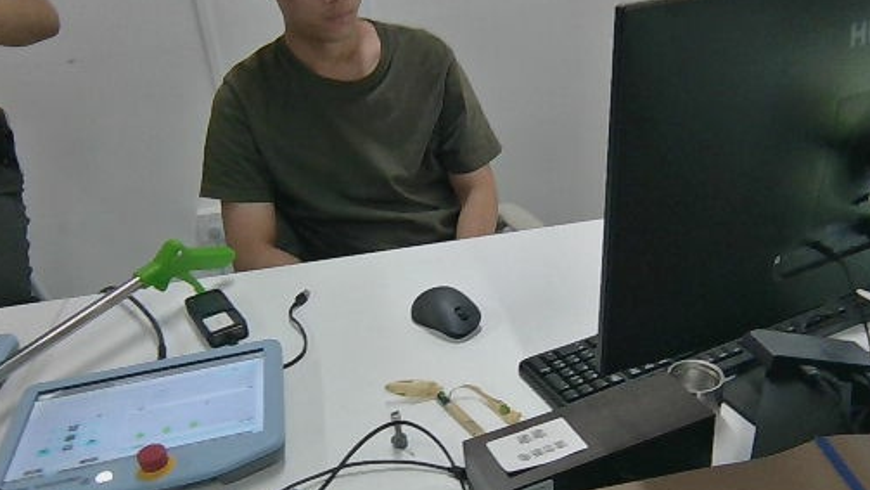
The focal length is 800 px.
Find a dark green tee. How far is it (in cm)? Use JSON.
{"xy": [355, 160], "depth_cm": 139.6}
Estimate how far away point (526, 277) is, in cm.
113.9
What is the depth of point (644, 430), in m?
0.74
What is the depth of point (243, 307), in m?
1.13
